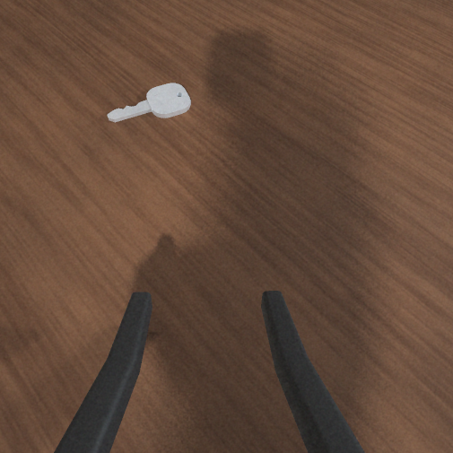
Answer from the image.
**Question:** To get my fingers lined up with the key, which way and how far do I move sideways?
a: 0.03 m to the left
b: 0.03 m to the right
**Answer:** a

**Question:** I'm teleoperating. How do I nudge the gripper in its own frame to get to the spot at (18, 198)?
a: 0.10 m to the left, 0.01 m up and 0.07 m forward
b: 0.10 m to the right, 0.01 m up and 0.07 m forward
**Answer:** a

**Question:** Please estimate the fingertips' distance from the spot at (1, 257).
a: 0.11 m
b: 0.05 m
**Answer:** a

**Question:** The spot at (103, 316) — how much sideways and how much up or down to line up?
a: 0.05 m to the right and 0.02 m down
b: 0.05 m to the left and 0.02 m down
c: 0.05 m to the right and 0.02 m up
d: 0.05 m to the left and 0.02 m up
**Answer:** b

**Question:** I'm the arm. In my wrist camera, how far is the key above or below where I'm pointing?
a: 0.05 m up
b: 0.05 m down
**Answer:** a

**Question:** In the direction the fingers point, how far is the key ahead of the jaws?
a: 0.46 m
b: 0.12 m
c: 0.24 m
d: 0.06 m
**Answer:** b

